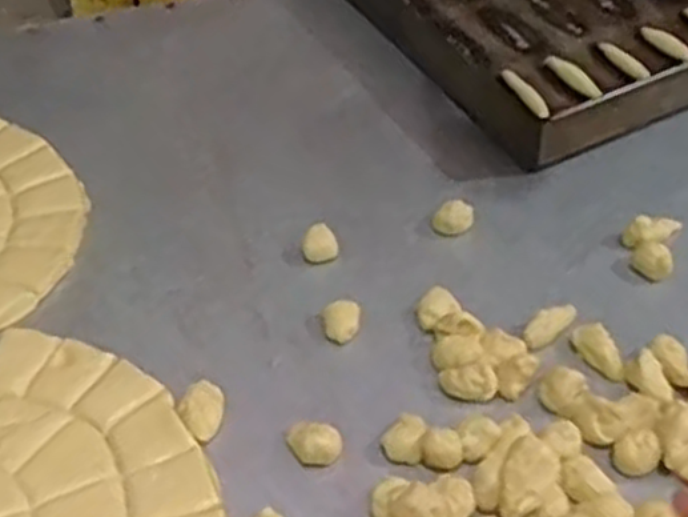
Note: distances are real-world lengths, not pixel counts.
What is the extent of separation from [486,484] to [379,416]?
3.46 inches

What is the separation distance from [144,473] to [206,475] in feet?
0.132

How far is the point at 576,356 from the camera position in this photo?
0.693 meters

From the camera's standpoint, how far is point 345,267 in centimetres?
75.6

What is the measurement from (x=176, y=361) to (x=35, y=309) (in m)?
0.121

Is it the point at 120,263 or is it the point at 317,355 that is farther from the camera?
the point at 120,263

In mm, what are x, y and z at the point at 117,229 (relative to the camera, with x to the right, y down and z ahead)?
(-184, -23, 804)

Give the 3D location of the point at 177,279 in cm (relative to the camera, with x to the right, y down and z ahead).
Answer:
(-12.9, 1.6, 76.3)

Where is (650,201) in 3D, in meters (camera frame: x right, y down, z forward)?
(0.263, -0.049, 0.818)

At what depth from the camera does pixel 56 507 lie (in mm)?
614

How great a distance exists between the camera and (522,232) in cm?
78.8

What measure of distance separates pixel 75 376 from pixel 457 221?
313 millimetres

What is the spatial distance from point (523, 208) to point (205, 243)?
26.4 centimetres

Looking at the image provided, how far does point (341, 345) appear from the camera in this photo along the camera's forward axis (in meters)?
0.698

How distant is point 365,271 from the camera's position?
0.754m

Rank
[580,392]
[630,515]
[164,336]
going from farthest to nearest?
[164,336] > [580,392] > [630,515]

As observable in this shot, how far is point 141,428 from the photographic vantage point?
650mm

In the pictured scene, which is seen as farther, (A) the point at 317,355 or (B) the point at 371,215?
(B) the point at 371,215

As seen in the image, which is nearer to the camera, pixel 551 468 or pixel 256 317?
pixel 551 468

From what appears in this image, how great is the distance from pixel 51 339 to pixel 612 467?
1.313 ft

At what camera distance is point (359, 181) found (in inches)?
32.96

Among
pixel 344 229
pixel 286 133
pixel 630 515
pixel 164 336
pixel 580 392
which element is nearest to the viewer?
pixel 630 515

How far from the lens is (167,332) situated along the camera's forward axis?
0.719 m
